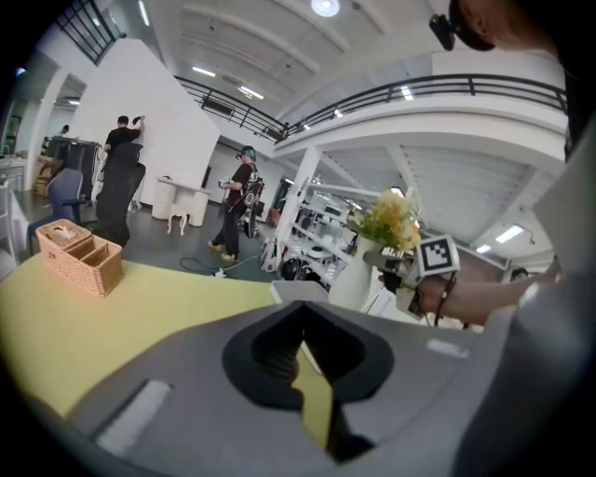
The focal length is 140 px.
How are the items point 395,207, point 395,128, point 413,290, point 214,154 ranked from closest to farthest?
point 413,290 → point 395,207 → point 395,128 → point 214,154

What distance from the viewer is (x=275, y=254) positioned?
2066 millimetres

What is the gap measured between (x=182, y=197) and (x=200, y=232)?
854mm

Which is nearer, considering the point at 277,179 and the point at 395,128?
the point at 395,128

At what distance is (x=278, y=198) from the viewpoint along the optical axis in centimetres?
614.6

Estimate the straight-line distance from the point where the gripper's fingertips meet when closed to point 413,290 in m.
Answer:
0.242

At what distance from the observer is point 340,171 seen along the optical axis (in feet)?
12.274

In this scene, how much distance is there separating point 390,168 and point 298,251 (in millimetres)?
2677

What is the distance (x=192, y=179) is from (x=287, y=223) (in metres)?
2.234

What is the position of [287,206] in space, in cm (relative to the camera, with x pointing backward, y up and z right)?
(-288.4, 58.8, -26.8)

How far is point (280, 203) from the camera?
6.233 metres

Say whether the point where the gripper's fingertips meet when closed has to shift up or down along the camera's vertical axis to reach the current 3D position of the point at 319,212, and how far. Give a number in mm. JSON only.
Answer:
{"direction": "up", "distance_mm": 407}

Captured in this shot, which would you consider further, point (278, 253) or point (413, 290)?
point (278, 253)

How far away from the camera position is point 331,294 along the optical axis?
35.4 centimetres

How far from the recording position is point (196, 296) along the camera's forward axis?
36.5 centimetres

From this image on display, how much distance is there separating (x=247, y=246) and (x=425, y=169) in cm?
377.8

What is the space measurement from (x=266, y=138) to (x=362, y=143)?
11.980 ft

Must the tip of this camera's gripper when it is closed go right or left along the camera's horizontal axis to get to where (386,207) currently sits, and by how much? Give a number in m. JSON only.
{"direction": "right", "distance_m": 0.187}

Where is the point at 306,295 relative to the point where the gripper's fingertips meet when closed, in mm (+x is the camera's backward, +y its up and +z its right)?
(-464, -210, 21)

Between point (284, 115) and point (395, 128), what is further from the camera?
point (284, 115)

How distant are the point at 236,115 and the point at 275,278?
5157 millimetres

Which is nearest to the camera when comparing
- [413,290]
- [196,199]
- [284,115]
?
[413,290]

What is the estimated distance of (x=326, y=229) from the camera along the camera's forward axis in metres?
2.183

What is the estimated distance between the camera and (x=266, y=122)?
12.954ft

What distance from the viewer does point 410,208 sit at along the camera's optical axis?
0.270 metres

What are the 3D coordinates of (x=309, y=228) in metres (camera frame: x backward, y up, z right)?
(-2.474, 0.104, 0.167)

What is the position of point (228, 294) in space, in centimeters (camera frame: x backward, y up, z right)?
(-43.7, -21.0, -24.9)
